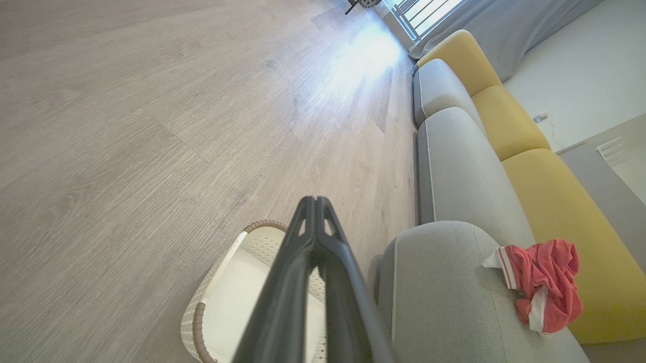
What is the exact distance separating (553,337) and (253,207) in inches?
29.47

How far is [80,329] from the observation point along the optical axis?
321mm

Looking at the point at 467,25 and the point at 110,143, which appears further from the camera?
the point at 467,25

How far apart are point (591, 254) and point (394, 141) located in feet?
3.369

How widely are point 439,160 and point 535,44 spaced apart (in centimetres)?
282.3

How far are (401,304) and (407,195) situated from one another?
0.715 meters

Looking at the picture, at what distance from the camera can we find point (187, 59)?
2.212 ft

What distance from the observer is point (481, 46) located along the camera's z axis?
9.398 ft

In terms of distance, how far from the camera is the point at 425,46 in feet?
10.083

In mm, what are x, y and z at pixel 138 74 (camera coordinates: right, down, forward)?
(-419, -227, 555)

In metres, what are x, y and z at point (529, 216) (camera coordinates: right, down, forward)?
(1.159, 0.241, 1.325)

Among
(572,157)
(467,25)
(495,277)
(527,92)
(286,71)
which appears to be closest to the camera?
(495,277)

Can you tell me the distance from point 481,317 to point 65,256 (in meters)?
0.714

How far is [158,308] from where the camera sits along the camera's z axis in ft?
1.285

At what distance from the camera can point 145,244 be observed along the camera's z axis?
16.53 inches

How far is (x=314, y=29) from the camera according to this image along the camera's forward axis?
1.388 meters

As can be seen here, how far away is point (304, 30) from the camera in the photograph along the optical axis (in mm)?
1300

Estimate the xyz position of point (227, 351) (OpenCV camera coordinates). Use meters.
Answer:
(-0.149, 0.287, 0.387)

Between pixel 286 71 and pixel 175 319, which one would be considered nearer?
pixel 175 319

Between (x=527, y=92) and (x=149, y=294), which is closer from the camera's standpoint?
(x=149, y=294)

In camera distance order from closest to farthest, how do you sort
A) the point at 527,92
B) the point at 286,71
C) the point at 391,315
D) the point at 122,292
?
the point at 122,292 < the point at 391,315 < the point at 286,71 < the point at 527,92

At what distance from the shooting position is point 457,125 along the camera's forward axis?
1.412 m

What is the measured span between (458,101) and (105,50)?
6.170 ft
